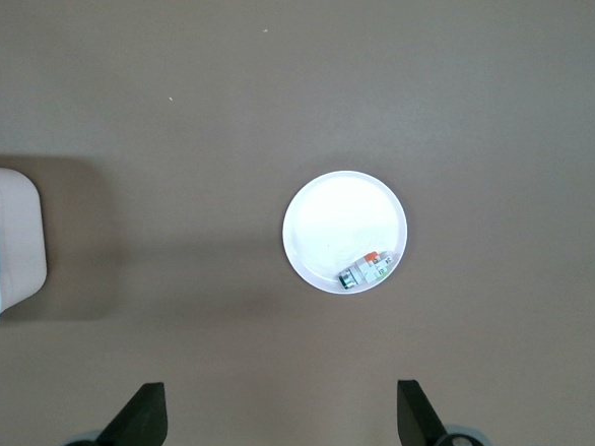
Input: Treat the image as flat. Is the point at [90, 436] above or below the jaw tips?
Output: below
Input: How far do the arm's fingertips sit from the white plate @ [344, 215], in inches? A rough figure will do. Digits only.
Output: 18
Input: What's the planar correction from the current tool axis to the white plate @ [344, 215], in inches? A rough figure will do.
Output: right by 3; up by 2
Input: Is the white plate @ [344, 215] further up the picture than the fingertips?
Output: yes
